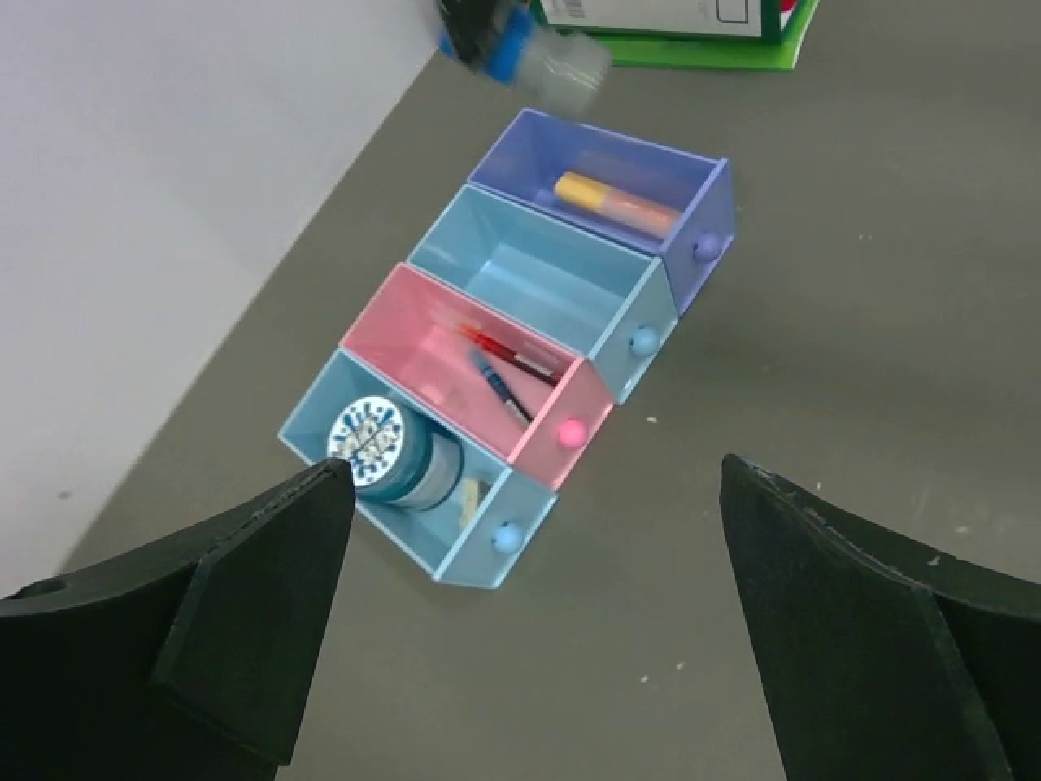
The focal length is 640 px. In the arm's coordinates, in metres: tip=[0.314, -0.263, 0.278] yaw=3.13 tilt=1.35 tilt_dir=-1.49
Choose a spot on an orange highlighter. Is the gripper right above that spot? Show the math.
Orange highlighter: pixel (579, 191)
Going straight down, the gripper lands at: (704, 613)
Gap right in the image: about -0.053 m
Gap up in the image: about 0.304 m
Image right, in the arm's axes = (cos(yaw), sin(yaw)) = (cos(3.13), sin(3.13)) = (-1.000, 0.012)
Image up, in the arm's axes = (-sin(yaw), cos(yaw)) = (-0.012, -1.000)
Move = gap right * image right + gap up * image up = -0.053 * (-1.000, 0.012) + 0.304 * (-0.012, -1.000) = (0.049, -0.305) m
Goal = tip + move = (0.314, -0.263) + (0.049, -0.305) = (0.363, -0.568) m
Distance to move = sqrt(0.049^2 + (-0.305)^2) = 0.309 m
Lined up (within 0.02 m)? 0.309 >= 0.02, so no
